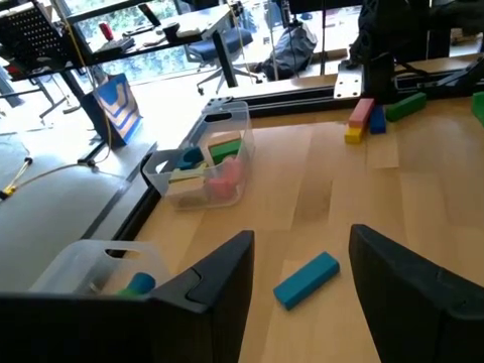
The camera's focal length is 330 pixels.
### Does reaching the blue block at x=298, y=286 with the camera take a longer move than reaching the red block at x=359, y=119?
No.

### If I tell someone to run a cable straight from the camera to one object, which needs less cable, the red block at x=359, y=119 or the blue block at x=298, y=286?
The blue block.

